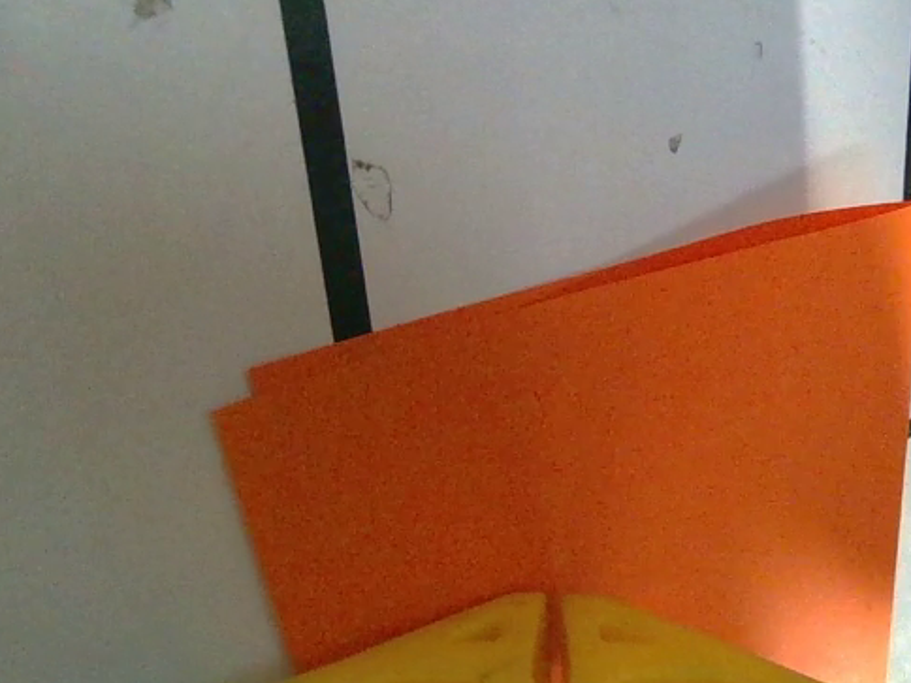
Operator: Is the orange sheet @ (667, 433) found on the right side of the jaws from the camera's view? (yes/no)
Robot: Yes
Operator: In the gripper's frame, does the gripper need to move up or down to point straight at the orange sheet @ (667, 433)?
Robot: Up
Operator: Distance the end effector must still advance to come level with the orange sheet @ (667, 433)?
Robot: 1.1 centimetres
